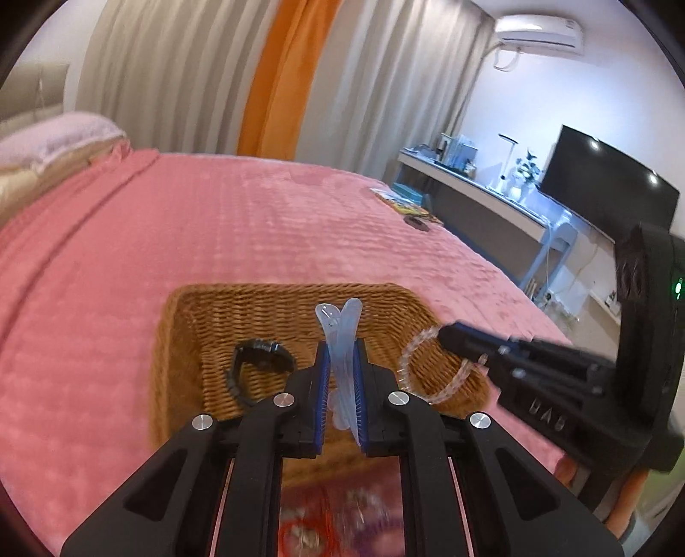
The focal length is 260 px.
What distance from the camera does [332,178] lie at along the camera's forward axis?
1.083 m

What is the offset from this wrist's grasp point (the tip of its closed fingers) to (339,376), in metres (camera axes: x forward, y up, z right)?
(-0.013, -0.009, -0.001)

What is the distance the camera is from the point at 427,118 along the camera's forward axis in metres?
1.871

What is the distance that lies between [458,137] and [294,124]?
135.6cm

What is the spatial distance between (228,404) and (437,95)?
250.8 cm

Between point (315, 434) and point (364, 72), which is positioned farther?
point (364, 72)

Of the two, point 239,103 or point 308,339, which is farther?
point 239,103

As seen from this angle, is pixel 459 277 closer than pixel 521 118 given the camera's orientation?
Yes

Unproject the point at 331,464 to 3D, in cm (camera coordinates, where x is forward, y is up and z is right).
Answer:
(13.8, -11.4, -0.7)

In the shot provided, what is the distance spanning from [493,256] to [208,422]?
190.3 centimetres

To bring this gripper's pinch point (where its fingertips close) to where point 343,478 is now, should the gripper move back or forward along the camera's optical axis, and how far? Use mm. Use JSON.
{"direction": "forward", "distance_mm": 47}

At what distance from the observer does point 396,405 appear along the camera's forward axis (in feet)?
0.243

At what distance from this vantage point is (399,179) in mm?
2130

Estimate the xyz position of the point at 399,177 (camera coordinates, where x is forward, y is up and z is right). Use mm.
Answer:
(2122, 920, 496)

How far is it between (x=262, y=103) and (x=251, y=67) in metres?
0.288

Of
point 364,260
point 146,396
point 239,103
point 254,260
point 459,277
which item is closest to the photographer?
point 146,396

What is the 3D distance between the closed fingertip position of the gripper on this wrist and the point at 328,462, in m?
0.078

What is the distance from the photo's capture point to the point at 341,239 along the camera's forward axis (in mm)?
562

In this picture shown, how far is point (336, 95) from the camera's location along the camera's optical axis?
156.9 cm

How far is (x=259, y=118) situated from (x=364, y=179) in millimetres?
931

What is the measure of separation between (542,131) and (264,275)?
2.104m

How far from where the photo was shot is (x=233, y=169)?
860mm

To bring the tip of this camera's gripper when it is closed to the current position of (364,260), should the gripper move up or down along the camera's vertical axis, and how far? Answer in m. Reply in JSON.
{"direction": "up", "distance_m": 0.079}

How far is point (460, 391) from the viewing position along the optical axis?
0.764ft

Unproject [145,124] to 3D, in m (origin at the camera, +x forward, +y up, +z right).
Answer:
(1.158, 1.070, -1.328)

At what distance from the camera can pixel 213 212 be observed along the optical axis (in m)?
0.523

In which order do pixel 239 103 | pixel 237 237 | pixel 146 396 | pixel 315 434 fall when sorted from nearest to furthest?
pixel 315 434
pixel 146 396
pixel 237 237
pixel 239 103
